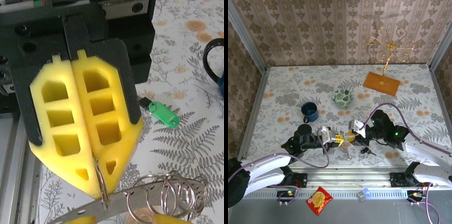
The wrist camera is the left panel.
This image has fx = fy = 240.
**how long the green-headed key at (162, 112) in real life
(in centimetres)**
6.5 centimetres.

